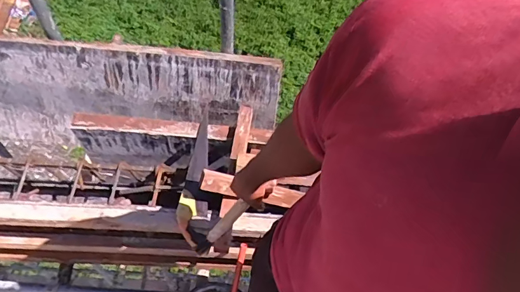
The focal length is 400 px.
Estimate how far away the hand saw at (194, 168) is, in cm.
115.2
